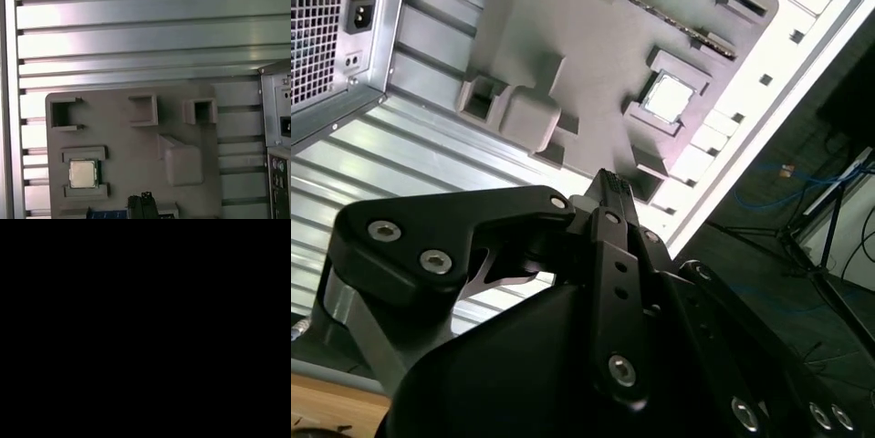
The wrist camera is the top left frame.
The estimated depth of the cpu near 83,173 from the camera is 0.347 m.
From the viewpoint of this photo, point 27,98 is 0.363 m away.
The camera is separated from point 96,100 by 0.362 m.
